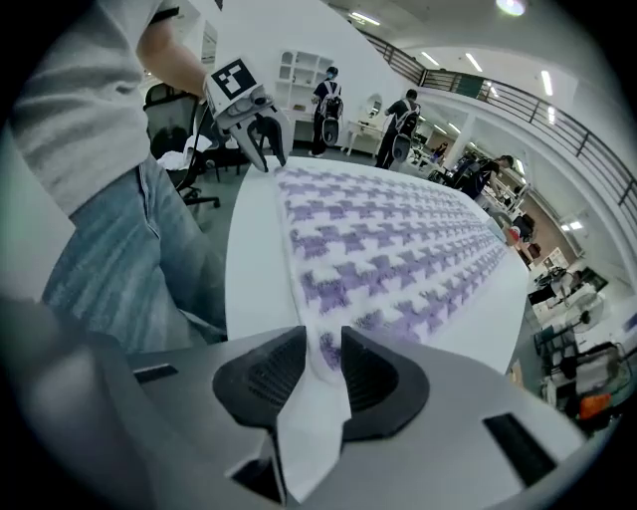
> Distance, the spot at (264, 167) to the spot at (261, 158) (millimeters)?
18 millimeters
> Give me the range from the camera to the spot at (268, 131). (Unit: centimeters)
23.4 centimeters
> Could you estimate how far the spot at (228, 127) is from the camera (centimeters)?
18.8 centimeters
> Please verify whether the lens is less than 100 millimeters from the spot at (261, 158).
no
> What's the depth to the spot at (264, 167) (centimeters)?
23.1 centimeters
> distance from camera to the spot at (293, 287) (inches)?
5.2 inches
